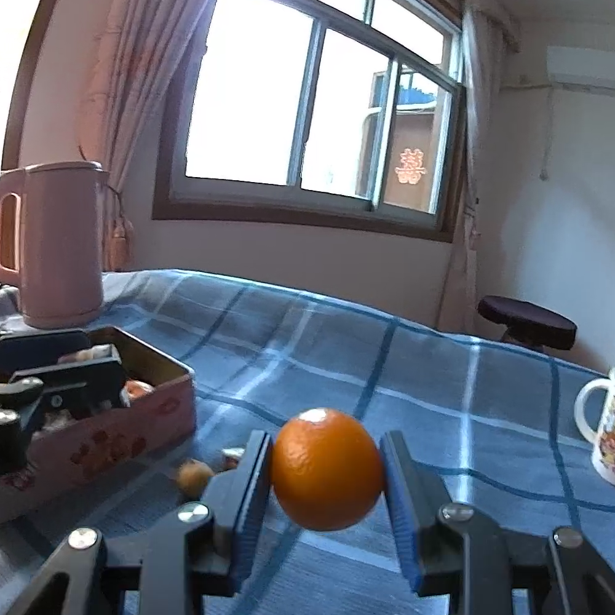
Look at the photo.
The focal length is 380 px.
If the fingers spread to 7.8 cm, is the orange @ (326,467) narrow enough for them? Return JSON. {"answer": true}
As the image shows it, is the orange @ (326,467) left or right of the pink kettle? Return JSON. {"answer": "right"}
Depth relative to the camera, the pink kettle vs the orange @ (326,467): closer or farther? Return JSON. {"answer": "farther"}
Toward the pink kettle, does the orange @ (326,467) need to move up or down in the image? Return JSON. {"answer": "up"}
